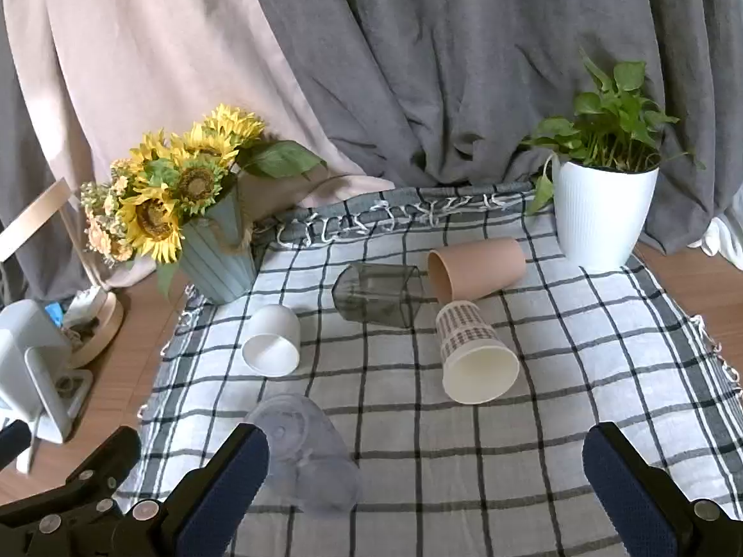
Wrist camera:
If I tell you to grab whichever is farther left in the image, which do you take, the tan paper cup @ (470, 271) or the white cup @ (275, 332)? The white cup.
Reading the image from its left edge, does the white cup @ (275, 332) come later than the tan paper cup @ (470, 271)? No.
